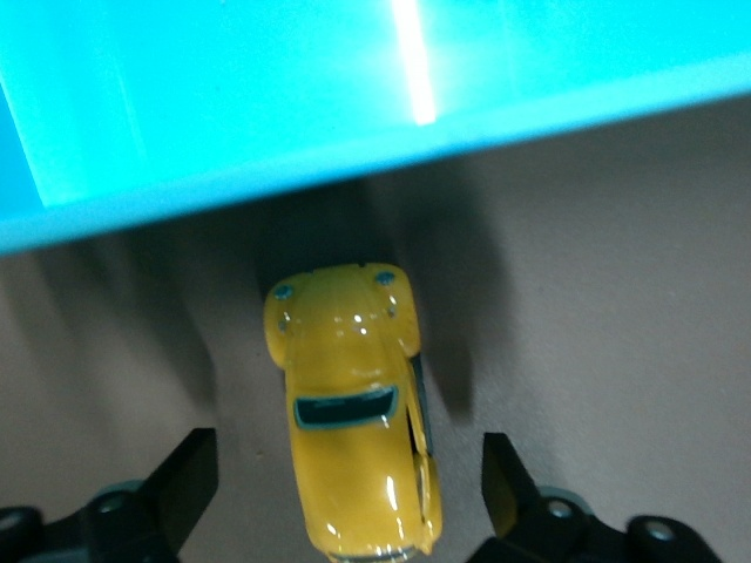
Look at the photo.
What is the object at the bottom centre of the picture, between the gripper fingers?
A yellow toy car
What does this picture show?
A yellow toy car sits on a grey surface between two black gripper fingers, with a bright blue plastic object along the top.
alignment move for the yellow beetle car located at (353, 405)? No need to be exact.
right by 3 millimeters, then up by 32 millimeters
